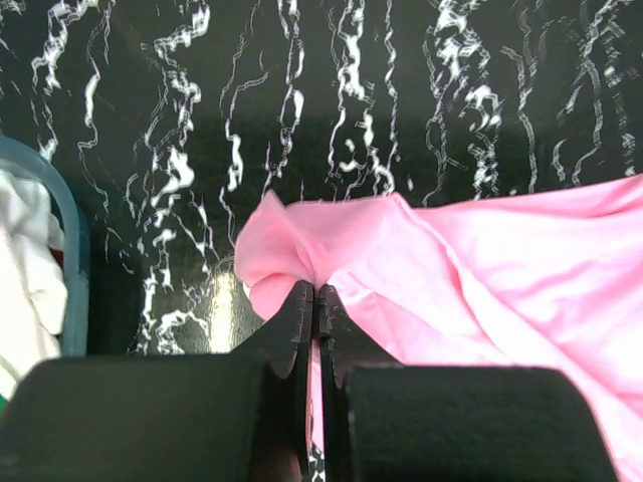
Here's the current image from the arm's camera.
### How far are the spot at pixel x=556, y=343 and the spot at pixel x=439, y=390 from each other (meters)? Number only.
0.402

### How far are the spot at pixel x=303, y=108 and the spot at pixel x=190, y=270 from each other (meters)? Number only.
0.187

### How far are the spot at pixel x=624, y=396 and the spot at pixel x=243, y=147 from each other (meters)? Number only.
0.428

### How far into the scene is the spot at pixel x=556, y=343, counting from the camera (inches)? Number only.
14.4

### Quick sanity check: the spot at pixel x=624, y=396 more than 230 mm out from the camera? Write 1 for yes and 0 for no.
1

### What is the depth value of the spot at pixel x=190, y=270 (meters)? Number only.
0.363

